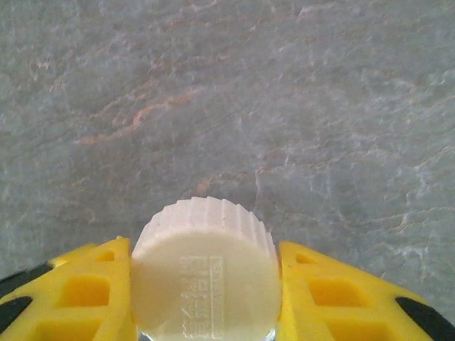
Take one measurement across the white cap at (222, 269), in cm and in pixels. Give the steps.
Real size ≈ 3.4 cm
Opposite edges: (132, 269), (278, 269)
Size in pixels = 278 − 132 = 146 px
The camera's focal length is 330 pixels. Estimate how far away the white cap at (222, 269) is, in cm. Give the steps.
Distance = focal length × real size / size in pixels = 330 × 3.4 / 146 = 7.7 cm
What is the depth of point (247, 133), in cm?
34.3
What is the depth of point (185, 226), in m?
0.079
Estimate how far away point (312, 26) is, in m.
0.322
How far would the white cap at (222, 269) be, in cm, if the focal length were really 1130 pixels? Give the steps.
Distance = focal length × real size / size in pixels = 1130 × 3.4 / 146 = 26.3 cm
